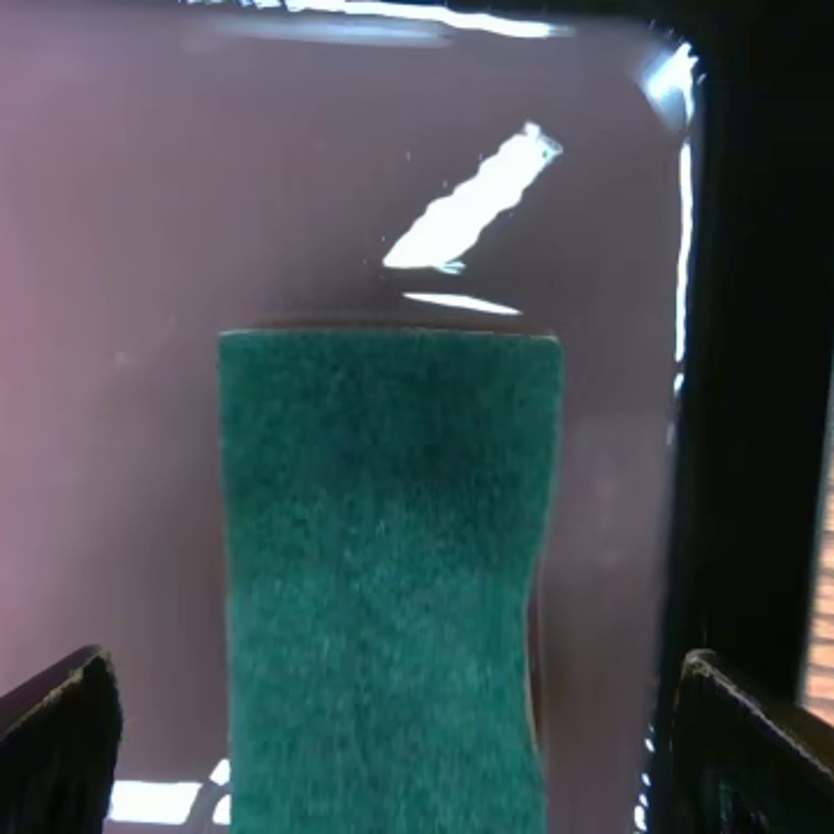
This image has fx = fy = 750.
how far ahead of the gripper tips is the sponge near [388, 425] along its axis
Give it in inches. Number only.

1.4

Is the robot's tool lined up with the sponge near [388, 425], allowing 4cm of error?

yes

